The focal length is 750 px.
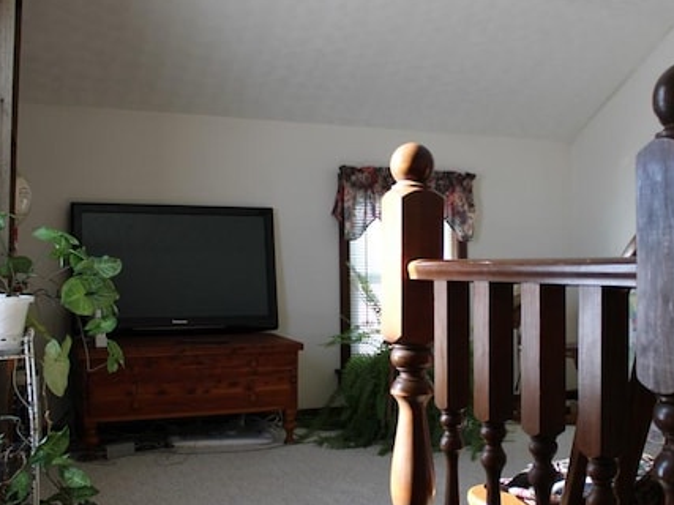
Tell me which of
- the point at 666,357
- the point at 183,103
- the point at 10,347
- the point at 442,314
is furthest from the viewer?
the point at 183,103

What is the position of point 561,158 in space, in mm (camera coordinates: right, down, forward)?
(1764, -739, 5812)

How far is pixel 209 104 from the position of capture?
16.3 feet

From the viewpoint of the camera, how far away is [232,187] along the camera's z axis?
504 centimetres

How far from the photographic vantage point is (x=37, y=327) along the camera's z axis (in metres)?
2.47

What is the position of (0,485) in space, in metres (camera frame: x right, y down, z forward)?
(-1.02, 0.71, 2.32)

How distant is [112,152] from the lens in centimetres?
485

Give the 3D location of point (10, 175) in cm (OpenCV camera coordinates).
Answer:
(-112, -26, 265)

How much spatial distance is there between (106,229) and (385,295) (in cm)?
371

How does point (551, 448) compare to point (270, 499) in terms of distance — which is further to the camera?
point (270, 499)

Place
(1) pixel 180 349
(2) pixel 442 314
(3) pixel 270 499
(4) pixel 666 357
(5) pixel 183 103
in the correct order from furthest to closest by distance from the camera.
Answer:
(5) pixel 183 103, (1) pixel 180 349, (3) pixel 270 499, (2) pixel 442 314, (4) pixel 666 357

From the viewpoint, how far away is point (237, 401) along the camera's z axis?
4.29 m

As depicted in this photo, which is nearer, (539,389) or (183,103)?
(539,389)

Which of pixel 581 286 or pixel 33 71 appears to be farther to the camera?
pixel 33 71

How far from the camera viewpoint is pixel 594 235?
5.52 metres

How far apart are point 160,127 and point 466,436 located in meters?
2.75

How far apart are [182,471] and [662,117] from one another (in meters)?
3.56

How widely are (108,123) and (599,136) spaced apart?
3448mm

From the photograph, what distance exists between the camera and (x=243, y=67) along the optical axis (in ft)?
15.4

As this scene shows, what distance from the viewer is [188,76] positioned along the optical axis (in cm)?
472

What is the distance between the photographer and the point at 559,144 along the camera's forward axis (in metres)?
5.80

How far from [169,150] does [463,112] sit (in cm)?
204

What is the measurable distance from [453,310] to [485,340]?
0.11 metres
